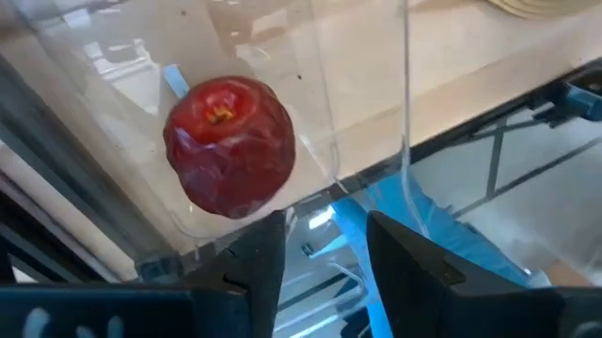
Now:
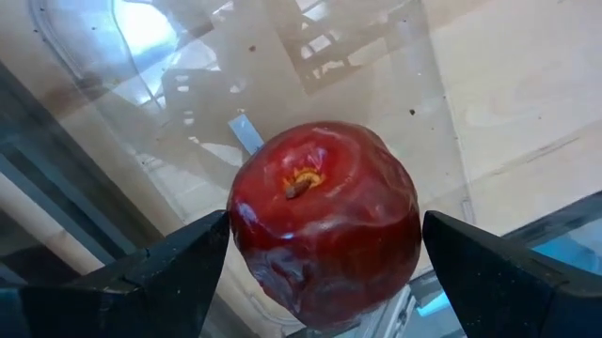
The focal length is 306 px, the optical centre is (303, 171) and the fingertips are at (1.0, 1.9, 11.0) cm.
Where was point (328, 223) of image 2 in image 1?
[237, 139]
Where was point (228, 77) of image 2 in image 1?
[162, 35]
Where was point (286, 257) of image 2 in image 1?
[210, 158]
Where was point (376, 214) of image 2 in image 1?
[266, 135]
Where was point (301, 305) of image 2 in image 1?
[218, 190]
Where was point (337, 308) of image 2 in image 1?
[240, 195]
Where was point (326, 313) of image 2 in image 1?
[233, 198]
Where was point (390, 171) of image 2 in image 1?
[277, 111]
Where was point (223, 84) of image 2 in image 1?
[158, 40]
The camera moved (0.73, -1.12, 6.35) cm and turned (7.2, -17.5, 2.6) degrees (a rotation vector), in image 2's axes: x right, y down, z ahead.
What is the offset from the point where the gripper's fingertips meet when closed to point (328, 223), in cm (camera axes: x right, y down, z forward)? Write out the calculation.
Match in image 1: (237, 139)
Lens distortion: small
With the camera's turn undone = (237, 139) rotated by (-7.2, 17.5, -2.6) degrees = (331, 179)
Shift in y = 179 - 223 = -44 px
Pixels from centre = 179 - 171 = 8 px
Depth = (focal length * move down - pixels from centre * move ahead) / shift = (306 * (-1.12) - 8 * 6.35) / (-44) = (-342.72 - 50.8) / (-44) = -393.52 / (-44) = 8.9 cm
Right of the camera = (x - centre x) * depth / focal length = (328 - 303) * 8.9 / 306 = 0.7 cm
Down from the camera = (y - centre y) * depth / focal length = (223 - 171) * 8.9 / 306 = 1.5 cm
From the fingertips = (right, down, depth) - fingertips = (0.7, 1.5, 8.9) - (1.0, 1.9, 11.0) = (-0.3, -0.4, -2.1) cm
Between the fingers? maybe
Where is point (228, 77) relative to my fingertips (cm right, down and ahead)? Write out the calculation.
Match in image 1: (162, 35)
Lens distortion: small
With the camera's turn undone = (162, 35) rotated by (-7.2, 17.5, -2.6) degrees = (263, 92)
Shift in x = 263 - 228 = 35 px
Pixels from centre = 263 - 303 = -40 px
Depth = (focal length * move right - pixels from centre * move ahead) / shift = (306 * 0.73 - (-40) * 6.35) / 35 = (223.38 - (-254)) / 35 = 477.38 / 35 = 13.6 cm
Right of the camera = (x - centre x) * depth / focal length = (228 - 303) * 13.6 / 306 = -3.3 cm
Down from the camera = (y - centre y) * depth / focal length = (77 - 171) * 13.6 / 306 = -4.2 cm
From the fingertips = (right, down, depth) - fingertips = (-3.3, -4.2, 13.6) - (1.0, 1.9, 11.0) = (-4.3, -6.1, 2.6) cm
Between the fingers? no
